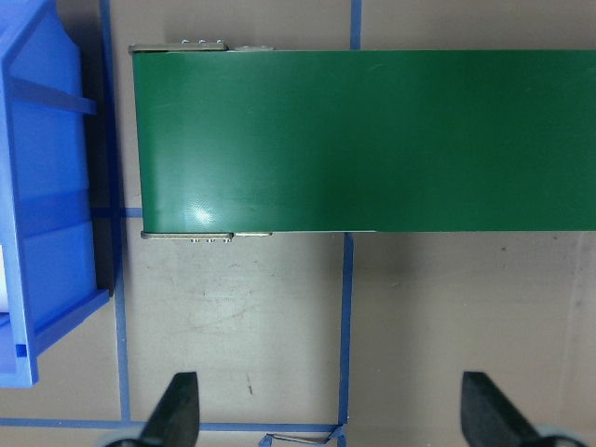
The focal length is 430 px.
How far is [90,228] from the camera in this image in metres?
0.43

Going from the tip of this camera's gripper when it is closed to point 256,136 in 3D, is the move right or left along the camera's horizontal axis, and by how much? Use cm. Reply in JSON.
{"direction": "left", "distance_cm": 4.9}

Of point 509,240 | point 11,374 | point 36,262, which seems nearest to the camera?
point 11,374

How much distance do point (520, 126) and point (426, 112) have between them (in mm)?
80

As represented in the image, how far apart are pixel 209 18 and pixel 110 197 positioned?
0.20 metres

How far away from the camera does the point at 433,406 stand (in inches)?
18.59

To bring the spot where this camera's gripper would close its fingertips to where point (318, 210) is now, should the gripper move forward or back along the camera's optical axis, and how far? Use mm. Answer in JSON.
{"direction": "forward", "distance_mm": 208}

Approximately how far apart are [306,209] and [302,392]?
0.726 ft

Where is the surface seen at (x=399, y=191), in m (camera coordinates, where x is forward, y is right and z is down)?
(0.366, 0.083, -0.029)

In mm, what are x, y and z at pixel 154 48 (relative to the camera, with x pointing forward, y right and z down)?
(348, -118, -142)

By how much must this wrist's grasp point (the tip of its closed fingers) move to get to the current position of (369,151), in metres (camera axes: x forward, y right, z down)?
(0.202, 0.045, -0.119)

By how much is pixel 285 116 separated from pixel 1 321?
1.086 feet

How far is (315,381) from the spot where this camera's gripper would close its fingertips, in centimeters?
32.8

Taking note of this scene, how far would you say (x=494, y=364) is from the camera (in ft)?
1.52

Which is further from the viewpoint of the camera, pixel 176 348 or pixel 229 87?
pixel 176 348

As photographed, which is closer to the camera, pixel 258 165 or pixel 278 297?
pixel 258 165

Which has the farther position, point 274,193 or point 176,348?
point 176,348

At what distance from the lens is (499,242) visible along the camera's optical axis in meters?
0.44

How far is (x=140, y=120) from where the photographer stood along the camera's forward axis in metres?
0.36

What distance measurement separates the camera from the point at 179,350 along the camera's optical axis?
0.46m

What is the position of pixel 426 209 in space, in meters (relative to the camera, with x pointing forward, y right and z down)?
(0.367, 0.107, -0.014)

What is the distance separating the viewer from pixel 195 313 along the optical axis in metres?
0.46

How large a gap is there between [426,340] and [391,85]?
26.7cm

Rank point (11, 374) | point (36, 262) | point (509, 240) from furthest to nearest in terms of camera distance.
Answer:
point (509, 240) → point (36, 262) → point (11, 374)

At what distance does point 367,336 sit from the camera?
460mm

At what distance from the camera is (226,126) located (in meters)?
0.36

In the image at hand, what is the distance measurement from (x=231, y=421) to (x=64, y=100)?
0.36 meters
